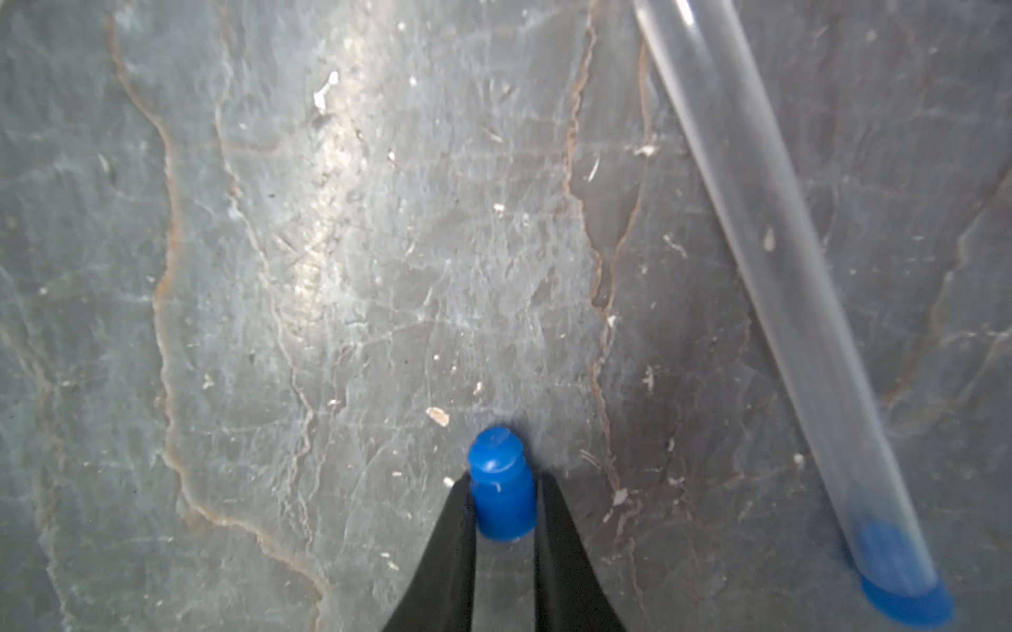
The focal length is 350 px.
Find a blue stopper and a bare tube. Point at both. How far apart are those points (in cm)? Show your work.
Blue stopper: at (500, 472), depth ≈ 8.7 cm
Bare tube: at (693, 31), depth ≈ 7.4 cm
Offset across the image ≈ 10.0 cm
Depth offset = 8.7 − 7.4 = 1.3 cm
Distance = √(offset across the image² + depth offset²) = √(10.0² + 1.3²) = 10.1 cm
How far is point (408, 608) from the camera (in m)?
0.061
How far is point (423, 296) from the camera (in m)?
0.086
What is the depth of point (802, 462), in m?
0.096
